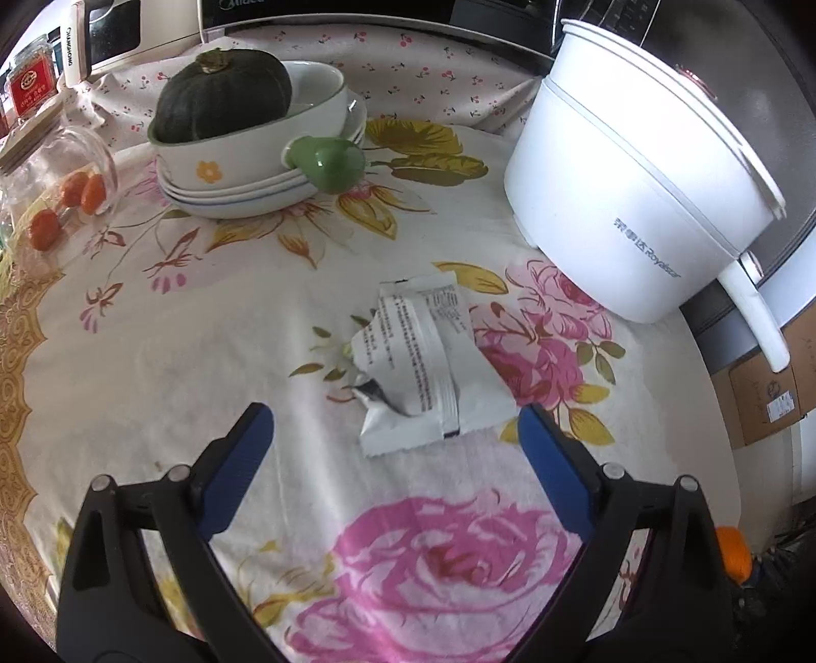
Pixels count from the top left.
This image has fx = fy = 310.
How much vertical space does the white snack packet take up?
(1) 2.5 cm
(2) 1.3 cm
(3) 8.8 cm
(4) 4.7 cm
(1)
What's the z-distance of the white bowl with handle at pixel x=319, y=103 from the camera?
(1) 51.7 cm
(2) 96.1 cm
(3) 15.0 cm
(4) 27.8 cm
(3)
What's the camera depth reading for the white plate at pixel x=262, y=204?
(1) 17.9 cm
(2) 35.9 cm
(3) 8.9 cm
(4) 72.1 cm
(1)
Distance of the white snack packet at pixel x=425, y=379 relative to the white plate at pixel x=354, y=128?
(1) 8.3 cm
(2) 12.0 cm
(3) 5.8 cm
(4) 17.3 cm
(4)
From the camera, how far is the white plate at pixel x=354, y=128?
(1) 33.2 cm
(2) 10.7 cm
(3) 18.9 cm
(3)
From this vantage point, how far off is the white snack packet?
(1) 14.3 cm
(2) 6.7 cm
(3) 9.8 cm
(1)
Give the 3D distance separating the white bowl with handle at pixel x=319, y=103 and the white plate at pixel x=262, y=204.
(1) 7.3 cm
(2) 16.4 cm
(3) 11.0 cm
(1)
